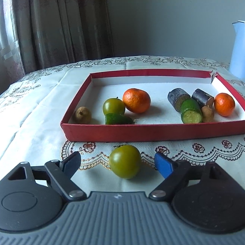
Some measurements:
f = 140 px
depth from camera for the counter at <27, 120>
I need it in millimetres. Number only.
242
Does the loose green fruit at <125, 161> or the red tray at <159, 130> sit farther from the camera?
red tray
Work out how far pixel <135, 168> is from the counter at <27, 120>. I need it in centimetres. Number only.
24
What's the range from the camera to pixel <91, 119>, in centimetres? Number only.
23
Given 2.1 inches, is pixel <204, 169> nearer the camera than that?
no
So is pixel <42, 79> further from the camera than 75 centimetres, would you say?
no
